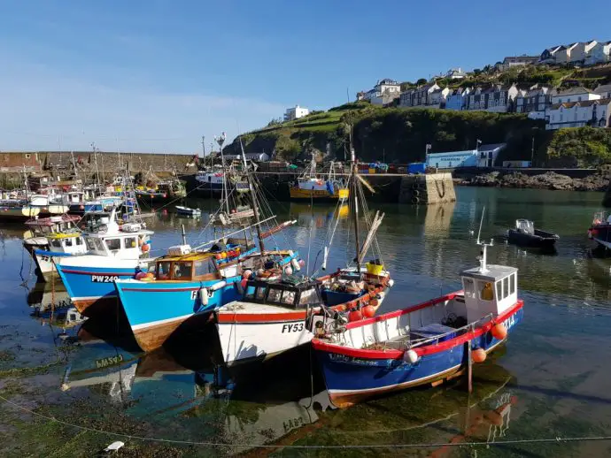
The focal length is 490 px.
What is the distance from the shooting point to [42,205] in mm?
47156

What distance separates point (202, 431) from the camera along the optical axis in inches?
436

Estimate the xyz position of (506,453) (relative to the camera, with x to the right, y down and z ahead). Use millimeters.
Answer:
(4269, 4778, 10344)

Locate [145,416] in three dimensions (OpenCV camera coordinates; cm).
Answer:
(-383, 451, 1164)

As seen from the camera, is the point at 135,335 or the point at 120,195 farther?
the point at 120,195

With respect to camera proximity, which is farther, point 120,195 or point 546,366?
point 120,195

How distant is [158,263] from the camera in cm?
1692

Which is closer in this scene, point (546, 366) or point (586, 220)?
point (546, 366)

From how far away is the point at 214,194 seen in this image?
252 ft

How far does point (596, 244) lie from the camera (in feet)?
114

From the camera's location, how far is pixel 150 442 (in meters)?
10.5

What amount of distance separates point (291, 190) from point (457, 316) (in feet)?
189

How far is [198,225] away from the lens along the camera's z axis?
4922cm

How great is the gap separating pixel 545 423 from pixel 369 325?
4950mm

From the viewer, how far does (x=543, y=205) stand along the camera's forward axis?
198ft

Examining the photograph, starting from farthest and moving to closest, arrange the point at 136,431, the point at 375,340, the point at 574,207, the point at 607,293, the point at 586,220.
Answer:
1. the point at 574,207
2. the point at 586,220
3. the point at 607,293
4. the point at 375,340
5. the point at 136,431

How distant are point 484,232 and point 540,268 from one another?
1354 centimetres

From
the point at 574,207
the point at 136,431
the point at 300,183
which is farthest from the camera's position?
the point at 300,183

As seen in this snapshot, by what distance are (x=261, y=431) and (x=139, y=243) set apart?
1368 centimetres

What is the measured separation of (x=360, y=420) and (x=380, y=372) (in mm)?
1204

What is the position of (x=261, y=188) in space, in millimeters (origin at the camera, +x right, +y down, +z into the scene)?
(-6995, -6430, 77562)

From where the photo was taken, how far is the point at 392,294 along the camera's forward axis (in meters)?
22.3

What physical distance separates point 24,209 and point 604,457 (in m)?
50.1
